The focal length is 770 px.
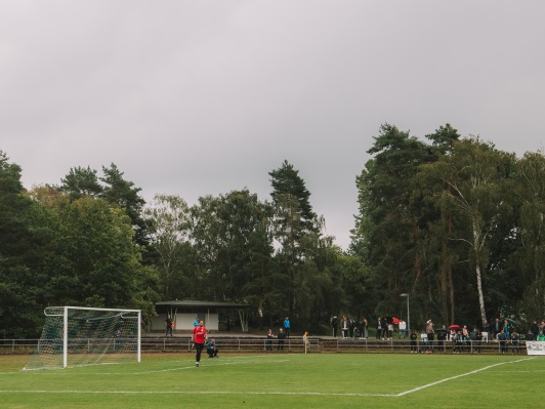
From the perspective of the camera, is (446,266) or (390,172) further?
(390,172)

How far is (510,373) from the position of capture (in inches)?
972

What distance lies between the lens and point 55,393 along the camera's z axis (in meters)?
18.5

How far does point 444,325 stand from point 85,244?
31.1m

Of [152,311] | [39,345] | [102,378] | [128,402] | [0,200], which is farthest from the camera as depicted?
[152,311]

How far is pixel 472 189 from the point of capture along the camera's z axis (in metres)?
62.5

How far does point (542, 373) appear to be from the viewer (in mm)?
24586

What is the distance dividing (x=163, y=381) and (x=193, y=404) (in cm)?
690

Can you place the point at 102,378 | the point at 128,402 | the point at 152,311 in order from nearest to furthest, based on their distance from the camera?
the point at 128,402
the point at 102,378
the point at 152,311

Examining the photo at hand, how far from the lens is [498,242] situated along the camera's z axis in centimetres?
7160

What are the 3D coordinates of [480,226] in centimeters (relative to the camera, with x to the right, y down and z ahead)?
(1677, 173, 6198)

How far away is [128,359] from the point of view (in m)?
39.1

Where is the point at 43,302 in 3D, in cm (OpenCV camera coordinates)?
(-1823, 783, 6086)

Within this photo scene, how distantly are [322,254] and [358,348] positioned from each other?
29707 millimetres

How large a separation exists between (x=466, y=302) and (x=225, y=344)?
92.7 feet

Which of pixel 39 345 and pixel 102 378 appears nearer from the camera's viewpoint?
pixel 102 378

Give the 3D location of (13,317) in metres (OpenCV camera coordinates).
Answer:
(-19.76, 8.61, 58.37)

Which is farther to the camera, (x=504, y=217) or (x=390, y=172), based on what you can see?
(x=390, y=172)

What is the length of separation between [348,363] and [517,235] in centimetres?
4053

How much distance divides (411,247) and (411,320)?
7.45 meters

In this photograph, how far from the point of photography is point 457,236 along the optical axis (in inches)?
2582

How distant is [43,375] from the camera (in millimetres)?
25883

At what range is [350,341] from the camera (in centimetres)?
5107
